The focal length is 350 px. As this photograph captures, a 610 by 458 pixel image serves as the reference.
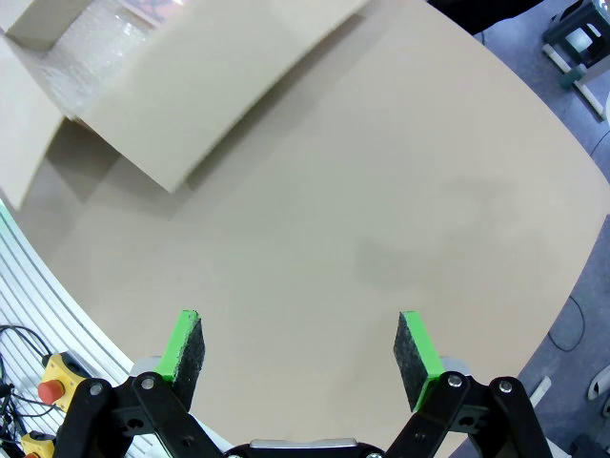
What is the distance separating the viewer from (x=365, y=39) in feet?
1.230

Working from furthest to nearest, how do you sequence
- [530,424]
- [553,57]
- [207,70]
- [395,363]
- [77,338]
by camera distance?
[553,57]
[77,338]
[395,363]
[207,70]
[530,424]

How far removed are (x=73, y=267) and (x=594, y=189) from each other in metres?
0.716

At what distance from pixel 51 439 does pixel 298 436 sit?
0.572 metres

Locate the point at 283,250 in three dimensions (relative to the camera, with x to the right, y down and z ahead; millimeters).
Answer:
(-23, 16, 365)

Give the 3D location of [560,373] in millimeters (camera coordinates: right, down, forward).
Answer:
(1193, 644, 1202)

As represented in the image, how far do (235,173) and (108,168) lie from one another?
0.165m

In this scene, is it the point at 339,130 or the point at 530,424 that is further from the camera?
the point at 339,130

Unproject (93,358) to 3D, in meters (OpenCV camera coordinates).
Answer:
(-0.377, 0.218, 0.507)

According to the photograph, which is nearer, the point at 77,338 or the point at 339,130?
the point at 339,130

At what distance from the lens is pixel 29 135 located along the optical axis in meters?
0.267

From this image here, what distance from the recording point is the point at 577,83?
1200 millimetres

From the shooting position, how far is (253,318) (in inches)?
14.27

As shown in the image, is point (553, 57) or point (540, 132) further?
point (553, 57)

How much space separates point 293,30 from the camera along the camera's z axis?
0.295 meters

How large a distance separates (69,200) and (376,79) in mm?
409

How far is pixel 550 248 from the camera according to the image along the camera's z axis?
36.7 centimetres

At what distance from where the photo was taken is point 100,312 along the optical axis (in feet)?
1.187

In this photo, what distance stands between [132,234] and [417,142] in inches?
13.54

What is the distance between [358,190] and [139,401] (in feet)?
1.047

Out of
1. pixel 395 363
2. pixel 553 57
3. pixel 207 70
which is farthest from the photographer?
pixel 553 57

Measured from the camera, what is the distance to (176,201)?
0.366m

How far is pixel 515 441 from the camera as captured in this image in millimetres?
68
